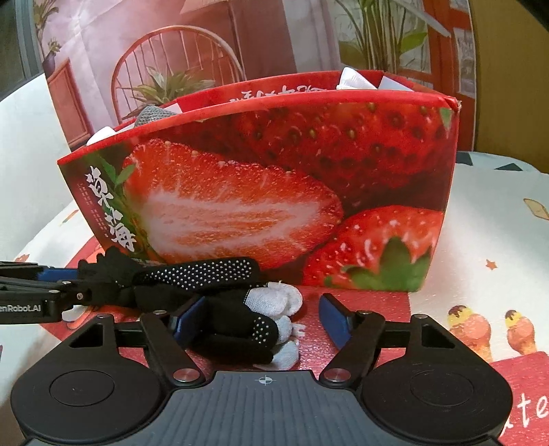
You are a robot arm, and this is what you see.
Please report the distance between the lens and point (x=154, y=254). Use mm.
216mm
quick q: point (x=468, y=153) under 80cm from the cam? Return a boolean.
true
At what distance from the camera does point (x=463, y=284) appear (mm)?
152mm
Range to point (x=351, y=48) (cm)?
38.2cm
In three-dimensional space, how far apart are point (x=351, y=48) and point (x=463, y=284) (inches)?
18.7in
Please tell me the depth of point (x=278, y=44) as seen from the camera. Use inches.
16.4in
